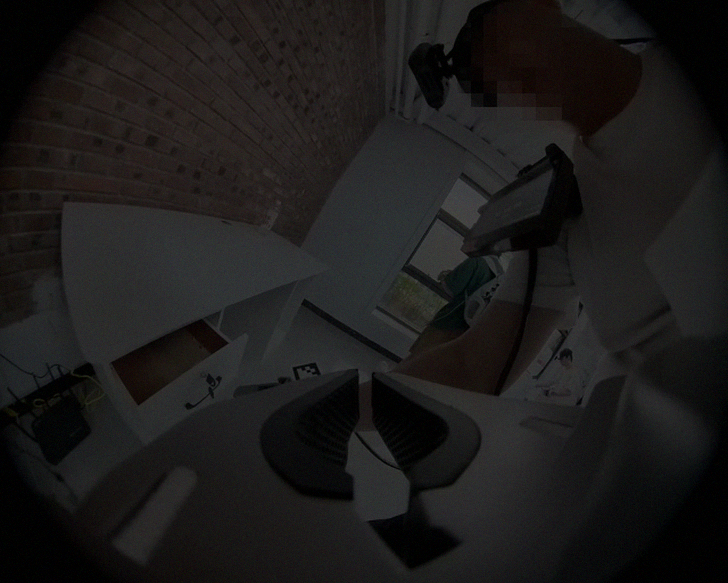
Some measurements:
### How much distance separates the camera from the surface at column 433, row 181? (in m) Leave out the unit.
1.79

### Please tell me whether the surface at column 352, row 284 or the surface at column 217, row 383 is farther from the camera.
surface at column 352, row 284

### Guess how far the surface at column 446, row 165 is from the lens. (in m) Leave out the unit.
1.74

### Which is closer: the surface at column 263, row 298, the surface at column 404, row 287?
surface at column 263, row 298

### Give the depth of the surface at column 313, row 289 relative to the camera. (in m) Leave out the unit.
2.13

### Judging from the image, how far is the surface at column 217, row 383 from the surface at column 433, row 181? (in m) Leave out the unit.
2.44

